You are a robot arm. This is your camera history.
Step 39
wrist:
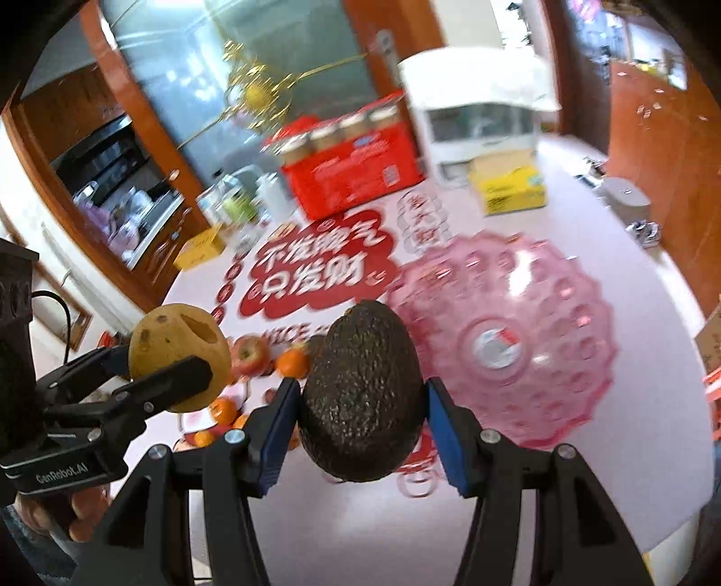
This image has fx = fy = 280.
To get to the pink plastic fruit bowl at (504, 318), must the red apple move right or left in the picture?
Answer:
Right
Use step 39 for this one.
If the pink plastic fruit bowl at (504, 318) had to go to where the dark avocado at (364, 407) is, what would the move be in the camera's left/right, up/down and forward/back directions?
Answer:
7.2 inches left, then 1.0 inches down, then 8.7 inches back
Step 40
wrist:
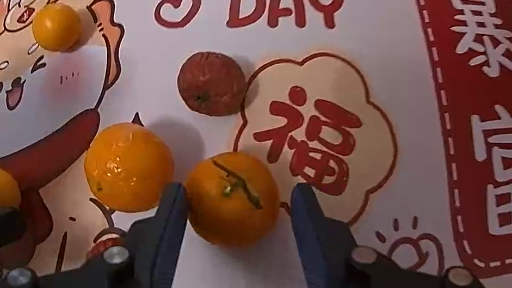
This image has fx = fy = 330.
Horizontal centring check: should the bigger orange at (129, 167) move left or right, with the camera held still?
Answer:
Right
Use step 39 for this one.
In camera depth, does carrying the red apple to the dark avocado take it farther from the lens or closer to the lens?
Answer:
Closer
